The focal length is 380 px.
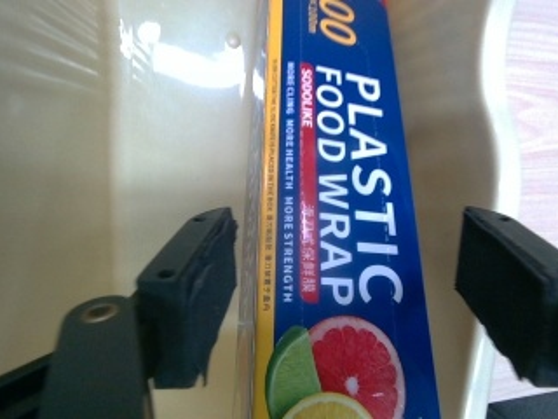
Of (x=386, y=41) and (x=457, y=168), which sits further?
(x=386, y=41)

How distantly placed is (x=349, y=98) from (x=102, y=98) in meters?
0.153

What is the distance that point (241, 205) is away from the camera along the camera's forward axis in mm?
253

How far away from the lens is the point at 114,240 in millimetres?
236

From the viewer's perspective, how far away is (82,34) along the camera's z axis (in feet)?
0.692

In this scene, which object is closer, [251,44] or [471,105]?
[471,105]

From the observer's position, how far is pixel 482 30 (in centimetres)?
11.4

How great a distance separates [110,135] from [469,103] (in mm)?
191

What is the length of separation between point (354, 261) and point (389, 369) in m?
0.028

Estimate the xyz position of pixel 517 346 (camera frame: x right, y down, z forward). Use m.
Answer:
(0.049, 0.029, 0.074)

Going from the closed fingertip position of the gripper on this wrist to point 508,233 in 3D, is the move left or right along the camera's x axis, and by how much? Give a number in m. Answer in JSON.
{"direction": "right", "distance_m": 0.031}

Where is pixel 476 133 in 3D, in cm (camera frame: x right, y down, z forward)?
(6.3, -2.4, 11.5)

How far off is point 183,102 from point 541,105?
26.2 centimetres

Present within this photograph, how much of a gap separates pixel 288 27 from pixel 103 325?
4.45 inches

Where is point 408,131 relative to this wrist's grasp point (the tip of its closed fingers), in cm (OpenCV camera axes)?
(3.1, -3.8, 3.0)

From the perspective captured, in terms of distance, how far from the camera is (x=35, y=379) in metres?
0.066

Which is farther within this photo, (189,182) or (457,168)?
(189,182)

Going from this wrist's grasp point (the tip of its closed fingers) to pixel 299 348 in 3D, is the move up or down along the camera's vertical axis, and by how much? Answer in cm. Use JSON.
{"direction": "down", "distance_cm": 2.5}

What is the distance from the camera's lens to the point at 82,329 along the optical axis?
2.60 inches

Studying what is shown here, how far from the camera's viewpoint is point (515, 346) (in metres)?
0.075

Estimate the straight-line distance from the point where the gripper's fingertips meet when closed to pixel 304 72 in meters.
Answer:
0.056

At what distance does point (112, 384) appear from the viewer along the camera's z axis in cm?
5.4

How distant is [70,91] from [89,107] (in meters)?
0.013

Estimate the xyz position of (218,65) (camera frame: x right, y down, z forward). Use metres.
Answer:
(-0.036, -0.087, 0.234)

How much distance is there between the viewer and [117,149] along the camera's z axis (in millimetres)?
230

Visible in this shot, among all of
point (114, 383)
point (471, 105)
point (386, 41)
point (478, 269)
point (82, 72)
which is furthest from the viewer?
point (82, 72)

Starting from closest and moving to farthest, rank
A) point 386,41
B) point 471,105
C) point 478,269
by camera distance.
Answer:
point 478,269 → point 471,105 → point 386,41
